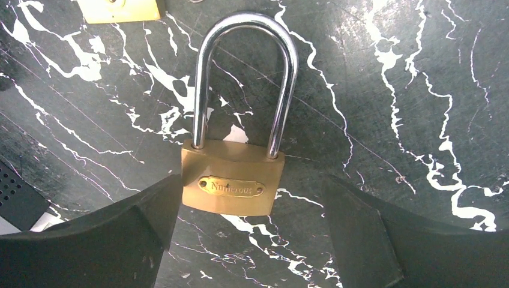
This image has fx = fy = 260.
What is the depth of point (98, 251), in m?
0.069
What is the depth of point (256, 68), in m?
0.126
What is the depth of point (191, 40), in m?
0.119
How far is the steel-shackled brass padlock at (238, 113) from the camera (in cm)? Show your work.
True size ≈ 4.7 cm
Edges: (195, 107), (285, 120)
Size in the image = √((285 - 195)² + (120 - 107)²) = 91 px
Distance = focal length · true size / size in the image = 260 · 4.7 / 91 = 13.4 cm
